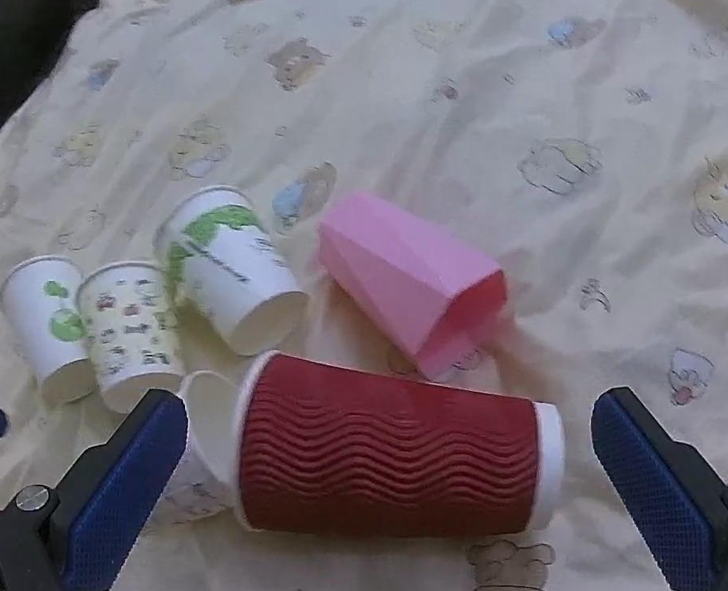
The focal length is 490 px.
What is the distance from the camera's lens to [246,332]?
0.877 ft

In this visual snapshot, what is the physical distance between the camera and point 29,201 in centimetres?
39.3

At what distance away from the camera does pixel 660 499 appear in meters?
0.075

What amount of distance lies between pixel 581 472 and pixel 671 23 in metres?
0.396

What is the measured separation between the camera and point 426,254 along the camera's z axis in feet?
0.776

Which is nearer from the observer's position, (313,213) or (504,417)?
(504,417)

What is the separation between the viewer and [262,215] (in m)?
0.338

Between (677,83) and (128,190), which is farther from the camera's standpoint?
(128,190)

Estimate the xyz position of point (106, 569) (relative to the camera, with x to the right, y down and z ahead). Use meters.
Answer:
(-0.047, 0.051, 0.071)

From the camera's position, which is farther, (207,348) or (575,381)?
(207,348)

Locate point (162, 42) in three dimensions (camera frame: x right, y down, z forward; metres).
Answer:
(-0.252, -0.303, 0.510)

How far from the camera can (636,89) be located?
1.000 ft

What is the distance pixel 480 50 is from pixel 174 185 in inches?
10.82

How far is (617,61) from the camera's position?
1.059 ft

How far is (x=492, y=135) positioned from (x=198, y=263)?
0.206 m

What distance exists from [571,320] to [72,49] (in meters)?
0.698

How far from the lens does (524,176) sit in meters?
0.293
